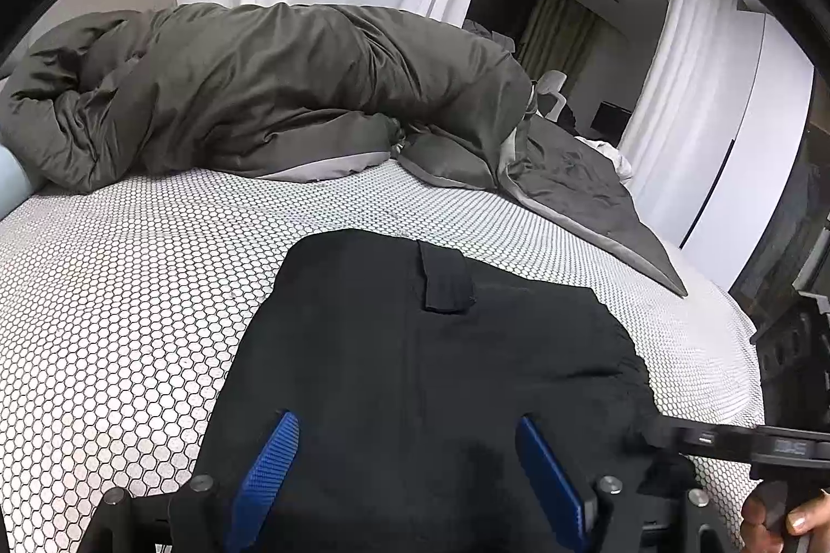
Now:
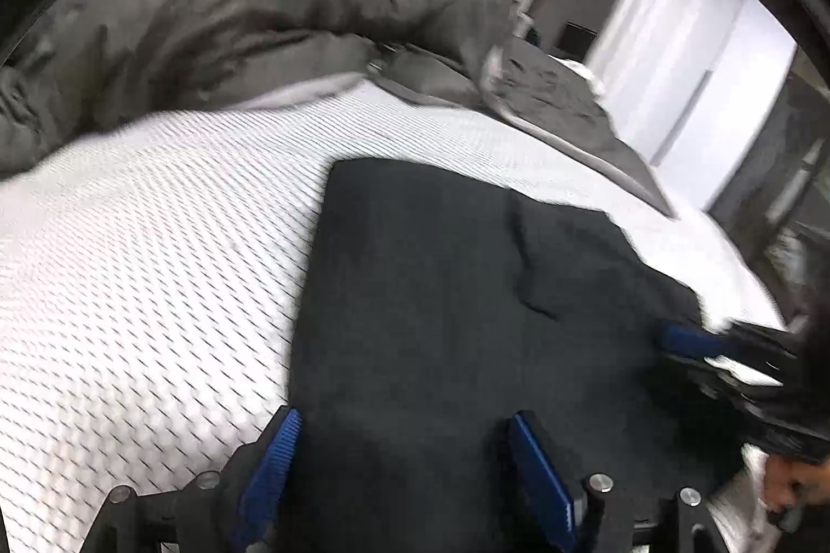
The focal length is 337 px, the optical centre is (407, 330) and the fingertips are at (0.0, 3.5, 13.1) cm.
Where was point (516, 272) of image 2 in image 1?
[466, 332]
